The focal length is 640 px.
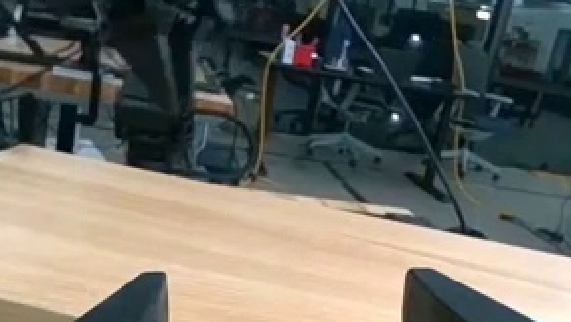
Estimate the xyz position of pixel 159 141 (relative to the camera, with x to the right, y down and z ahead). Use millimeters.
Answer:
(-138, -21, 694)

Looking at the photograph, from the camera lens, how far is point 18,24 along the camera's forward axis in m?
2.354

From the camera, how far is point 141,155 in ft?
2.310

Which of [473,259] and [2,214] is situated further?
[473,259]

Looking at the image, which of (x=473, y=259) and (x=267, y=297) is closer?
(x=267, y=297)

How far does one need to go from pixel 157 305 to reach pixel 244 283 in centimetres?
17.9

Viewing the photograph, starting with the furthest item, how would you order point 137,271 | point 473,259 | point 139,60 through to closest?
point 139,60
point 473,259
point 137,271

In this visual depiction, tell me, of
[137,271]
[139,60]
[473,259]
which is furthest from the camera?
[139,60]

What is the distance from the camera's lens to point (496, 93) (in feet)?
14.958

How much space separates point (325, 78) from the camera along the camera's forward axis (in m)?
4.434

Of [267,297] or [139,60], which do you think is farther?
[139,60]

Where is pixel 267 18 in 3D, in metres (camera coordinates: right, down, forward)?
(-0.130, -0.954, 4.423)

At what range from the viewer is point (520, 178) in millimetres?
4593

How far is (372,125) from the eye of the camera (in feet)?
15.221

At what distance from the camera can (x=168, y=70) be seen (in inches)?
20.06

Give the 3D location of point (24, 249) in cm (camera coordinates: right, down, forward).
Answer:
(-10.8, 3.7, 25.8)

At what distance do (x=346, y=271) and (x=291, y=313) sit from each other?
61 millimetres

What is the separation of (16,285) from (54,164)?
169 millimetres

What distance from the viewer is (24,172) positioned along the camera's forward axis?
355 millimetres

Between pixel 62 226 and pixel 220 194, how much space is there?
4.67 inches

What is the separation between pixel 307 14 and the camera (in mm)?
4342

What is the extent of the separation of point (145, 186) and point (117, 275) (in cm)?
12.6
